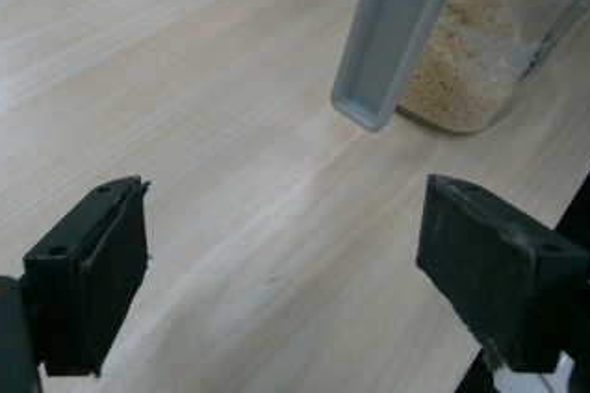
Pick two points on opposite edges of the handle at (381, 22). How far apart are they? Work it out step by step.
Actual size ~ 2.2 cm
Edge pixels: (357, 11), (424, 43)
Size in pixels = sqrt((424 - 357)**2 + (43 - 11)**2) = 74 px
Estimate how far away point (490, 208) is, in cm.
8.1
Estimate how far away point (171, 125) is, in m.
0.171
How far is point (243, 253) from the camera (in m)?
0.138
